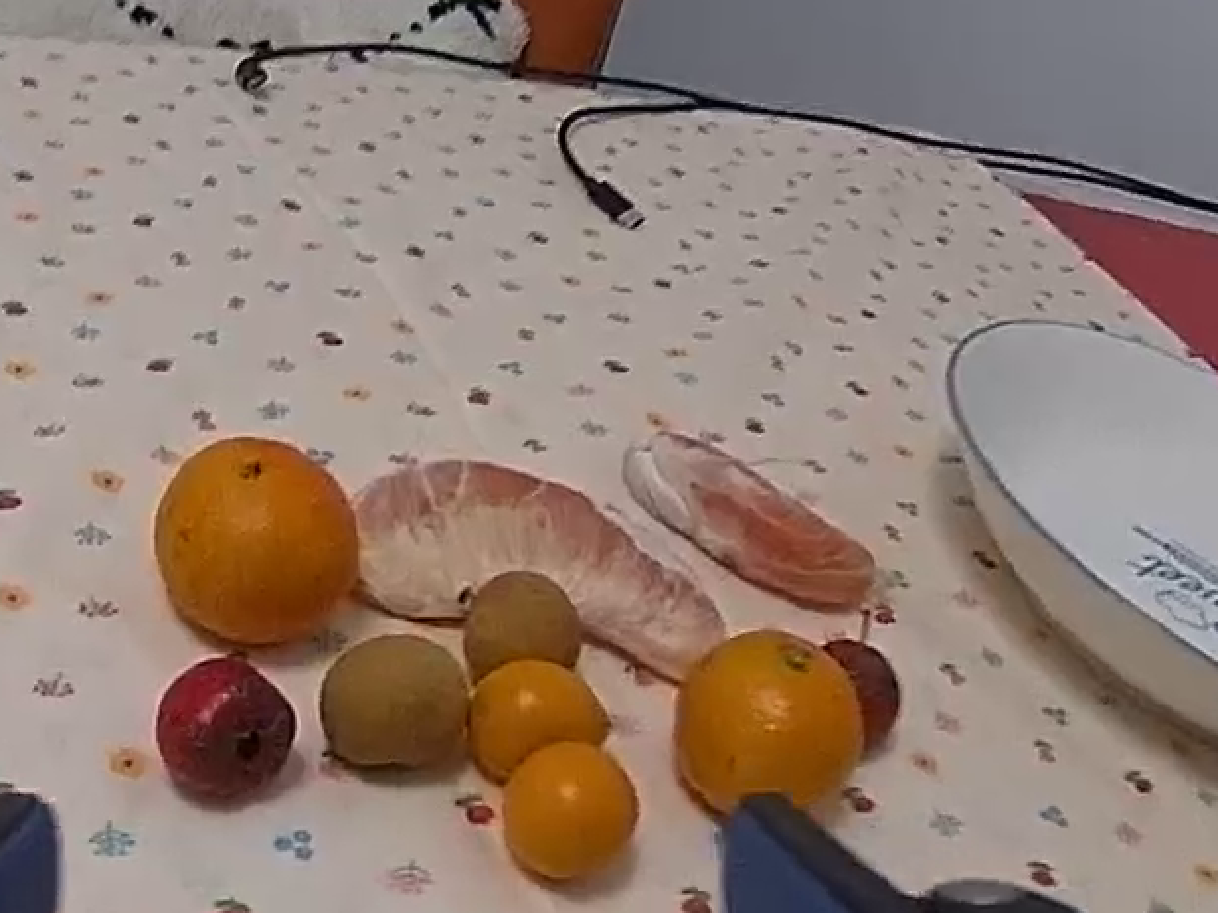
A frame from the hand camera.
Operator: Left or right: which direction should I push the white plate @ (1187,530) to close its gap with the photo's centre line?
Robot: Left
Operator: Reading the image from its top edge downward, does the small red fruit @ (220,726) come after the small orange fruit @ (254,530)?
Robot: Yes
